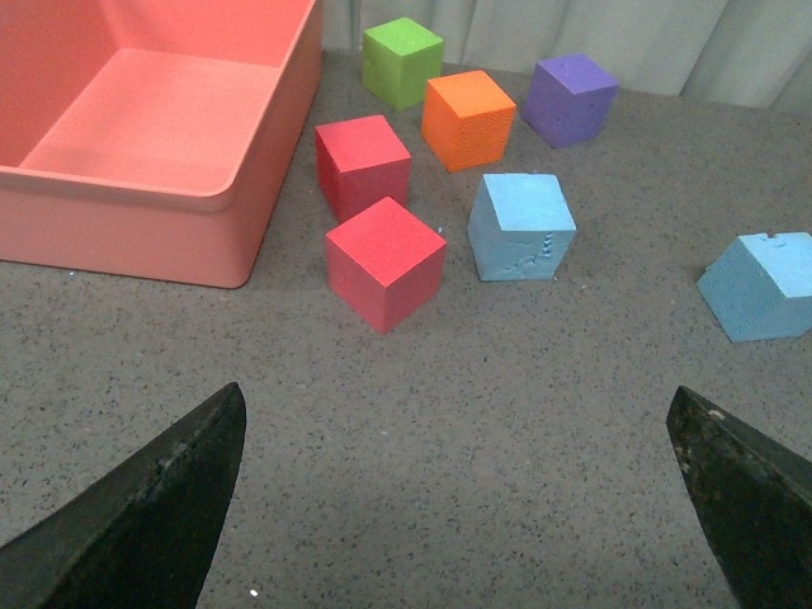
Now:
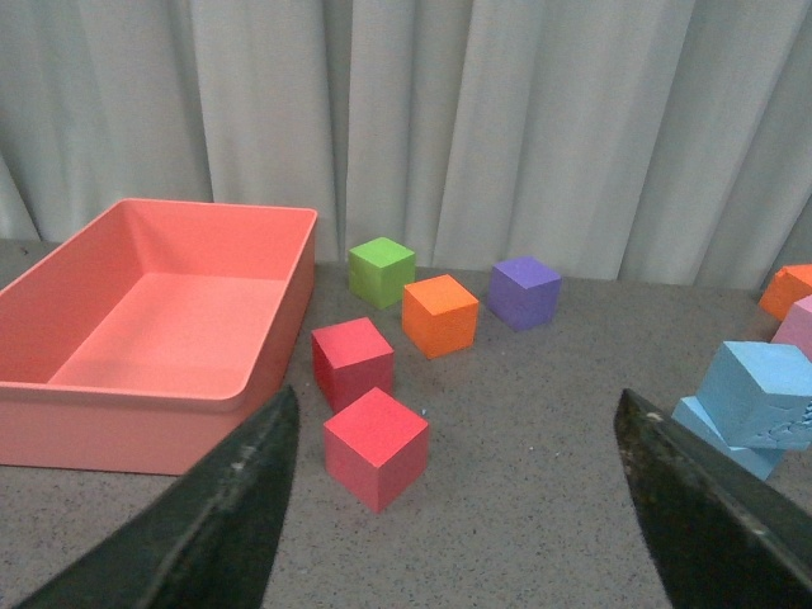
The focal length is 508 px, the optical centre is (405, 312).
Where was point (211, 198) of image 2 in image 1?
hidden
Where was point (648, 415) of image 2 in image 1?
on the gripper
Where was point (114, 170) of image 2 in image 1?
hidden
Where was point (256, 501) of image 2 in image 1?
on the gripper
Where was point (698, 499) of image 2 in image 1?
on the gripper
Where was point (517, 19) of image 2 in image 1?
out of view
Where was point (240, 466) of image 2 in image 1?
on the gripper
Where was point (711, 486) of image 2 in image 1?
on the gripper
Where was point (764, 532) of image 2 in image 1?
on the gripper
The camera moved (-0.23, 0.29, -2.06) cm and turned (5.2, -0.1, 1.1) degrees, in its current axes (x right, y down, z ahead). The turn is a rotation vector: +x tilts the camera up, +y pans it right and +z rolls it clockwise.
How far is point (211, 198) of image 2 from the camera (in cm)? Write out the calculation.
In image 1: hidden, so can't triangulate
Estimated depth ≈ 70.7 cm
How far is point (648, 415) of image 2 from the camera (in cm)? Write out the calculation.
In image 1: it moves with the camera, so can't triangulate
Estimated depth ≈ 8.9 cm
